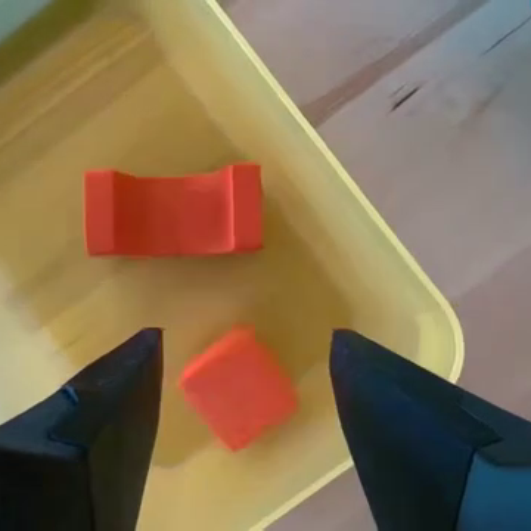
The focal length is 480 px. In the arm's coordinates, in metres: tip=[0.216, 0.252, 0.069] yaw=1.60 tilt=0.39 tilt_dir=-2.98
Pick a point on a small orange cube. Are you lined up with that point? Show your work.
Small orange cube: pixel (235, 384)
Going straight down, the gripper lands at: (248, 326)
Error right in the image ≈ -0.005 m
Error up in the image ≈ -0.019 m
Image right, in the arm's axes = (cos(yaw), sin(yaw)) = (cos(1.60), sin(1.60)) = (-0.029, 1.000)
Image up, in the arm's axes = (-sin(yaw), cos(yaw)) = (-1.000, -0.029)
Move = error right × image right + error up × image up = -0.005 × (-0.029, 1.000) + (-0.019) × (-1.000, -0.029) = (0.019, -0.004) m
Target = tip + move = (0.216, 0.252) + (0.019, -0.004) = (0.235, 0.248) m
Length of the move = √(0.019² + (-0.004)²) = 0.019 m
Lined up (within 0.02 m)? 0.019 < 0.02, so yes
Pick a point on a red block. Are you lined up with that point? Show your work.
Red block: pixel (154, 216)
Going straight down, the gripper lands at: (248, 326)
Error right in the image ≈ -0.033 m
Error up in the image ≈ 0.040 m
Image right, in the arm's axes = (cos(yaw), sin(yaw)) = (cos(1.60), sin(1.60)) = (-0.029, 1.000)
Image up, in the arm's axes = (-sin(yaw), cos(yaw)) = (-1.000, -0.029)
Move = error right × image right + error up × image up = -0.033 × (-0.029, 1.000) + 0.040 × (-1.000, -0.029) = (-0.039, -0.034) m
Target = tip + move = (0.216, 0.252) + (-0.039, -0.034) = (0.177, 0.218) m
Length of the move = √((-0.039)² + (-0.034)²) = 0.052 m
Lined up (within 0.02 m)? 0.052 ≥ 0.02, so no
